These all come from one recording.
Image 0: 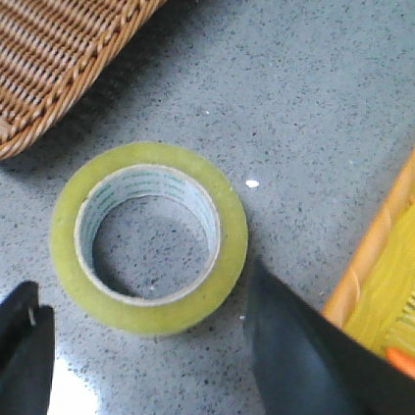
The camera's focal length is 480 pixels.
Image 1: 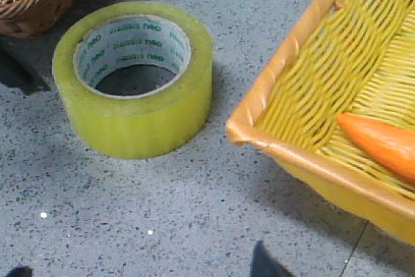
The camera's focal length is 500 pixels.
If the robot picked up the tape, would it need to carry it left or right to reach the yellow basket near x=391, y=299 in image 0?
Right

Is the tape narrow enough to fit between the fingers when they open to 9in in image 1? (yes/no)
Yes

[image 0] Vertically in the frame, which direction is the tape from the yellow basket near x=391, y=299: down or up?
Up

